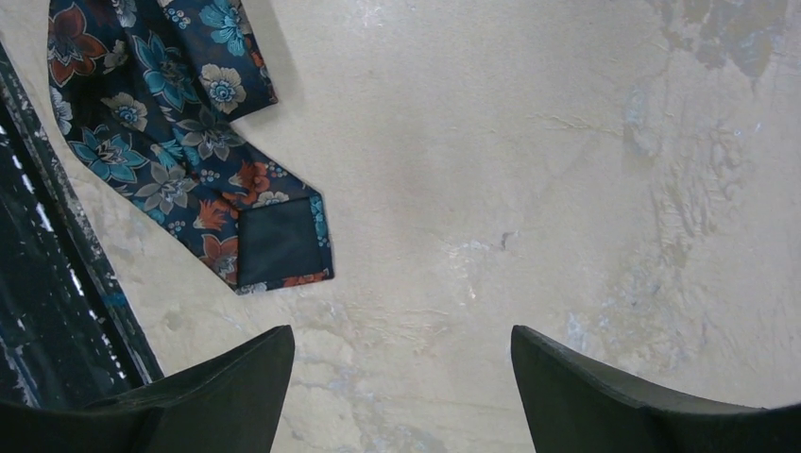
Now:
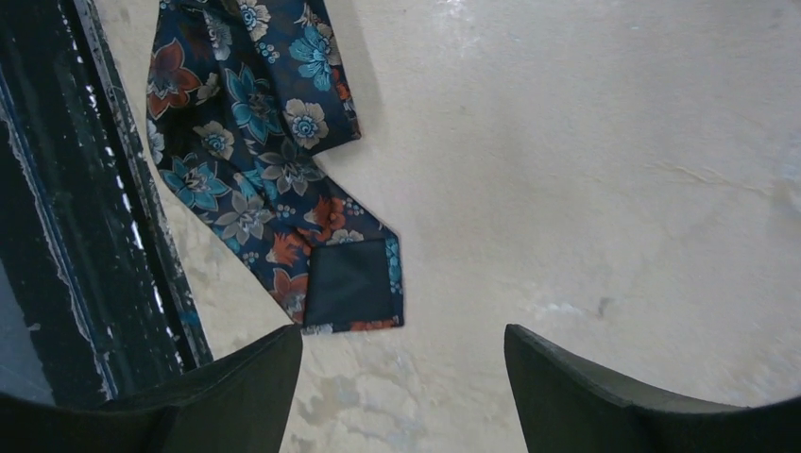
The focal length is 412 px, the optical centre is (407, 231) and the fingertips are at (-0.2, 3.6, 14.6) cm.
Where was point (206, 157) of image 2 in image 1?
[118, 128]
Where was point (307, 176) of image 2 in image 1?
[228, 141]
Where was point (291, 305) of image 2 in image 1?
[223, 267]
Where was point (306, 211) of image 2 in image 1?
[230, 175]
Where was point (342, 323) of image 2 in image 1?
[275, 280]
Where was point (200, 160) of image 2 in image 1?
[113, 132]
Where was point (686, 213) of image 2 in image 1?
[562, 155]
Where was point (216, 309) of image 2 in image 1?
[143, 285]
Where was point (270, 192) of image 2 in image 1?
[192, 158]
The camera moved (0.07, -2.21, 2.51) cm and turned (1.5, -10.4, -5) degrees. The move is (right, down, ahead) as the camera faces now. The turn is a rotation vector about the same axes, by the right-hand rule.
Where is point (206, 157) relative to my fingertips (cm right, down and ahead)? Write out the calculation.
In image 1: (118, 128)
Lens distortion: small
With the camera's turn undone = (118, 128) rotated by (-1.5, 10.4, 5) degrees = (227, 130)
Parallax in y = 130 - 157 = -27 px
Pixels from centre = 130 - 231 = -101 px
Depth = (focal length · move down - pixels from centre · move ahead) / parallax = (412 · (-2.21) - (-101) · 2.51) / (-27) = (-910.52 - (-253.51)) / (-27) = -657.01 / (-27) = 24.3 cm
Right of the camera = (x - centre x) · depth / focal length = (206 - 407) · 24.3 / 412 = -11.9 cm
Down from the camera = (y - centre y) · depth / focal length = (157 - 231) · 24.3 / 412 = -4.4 cm
From the fingertips = (right, down, depth) - fingertips = (-11.9, -4.4, 24.3) - (-0.2, 3.6, 14.6) = (-11.7, -8.0, 9.7) cm
Between the fingers? no
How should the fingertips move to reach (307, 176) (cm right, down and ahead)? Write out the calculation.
In image 1: (228, 141)
Lens distortion: small
With the camera's turn undone = (228, 141) rotated by (-1.5, 10.4, 5) degrees = (319, 146)
Parallax in y = 146 - 176 = -30 px
Pixels from centre = 146 - 231 = -85 px
Depth = (focal length · move down - pixels from centre · move ahead) / parallax = (412 · (-2.21) - (-85) · 2.51) / (-30) = (-910.52 - (-213.35)) / (-30) = -697.17 / (-30) = 23.2 cm
Right of the camera = (x - centre x) · depth / focal length = (307 - 407) · 23.2 / 412 = -5.6 cm
Down from the camera = (y - centre y) · depth / focal length = (176 - 231) · 23.2 / 412 = -3.1 cm
From the fingertips = (right, down, depth) - fingertips = (-5.6, -3.1, 23.2) - (-0.2, 3.6, 14.6) = (-5.4, -6.7, 8.6) cm
Between the fingers? no
